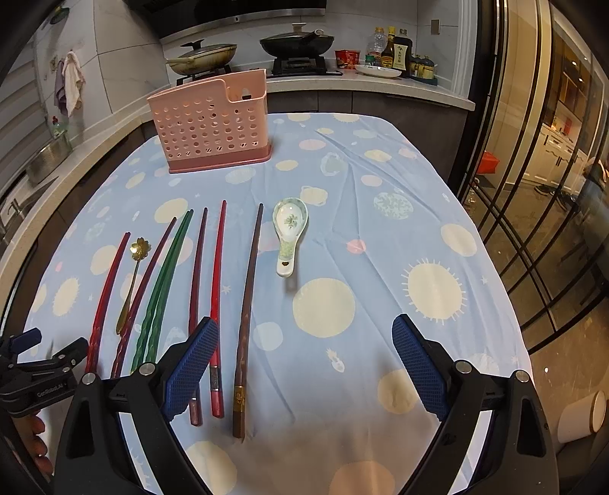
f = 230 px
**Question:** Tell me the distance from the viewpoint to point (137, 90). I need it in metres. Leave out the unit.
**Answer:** 0.680

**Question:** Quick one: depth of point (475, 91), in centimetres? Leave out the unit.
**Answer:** 60.1

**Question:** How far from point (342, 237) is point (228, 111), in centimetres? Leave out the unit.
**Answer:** 23.8

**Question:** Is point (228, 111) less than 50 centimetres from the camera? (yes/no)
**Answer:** yes

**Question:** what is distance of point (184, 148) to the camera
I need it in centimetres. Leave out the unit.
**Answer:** 31.2

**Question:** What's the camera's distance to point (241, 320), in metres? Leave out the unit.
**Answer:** 0.182

